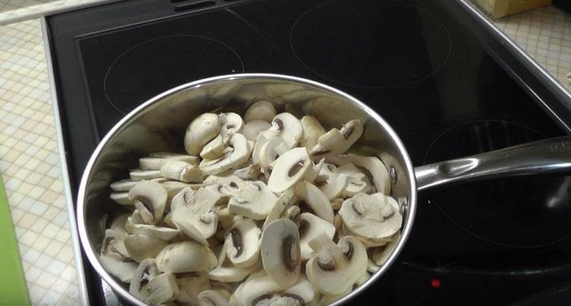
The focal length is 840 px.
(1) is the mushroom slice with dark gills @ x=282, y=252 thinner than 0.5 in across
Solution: no
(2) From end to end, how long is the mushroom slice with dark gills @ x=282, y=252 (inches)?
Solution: 1.8 in
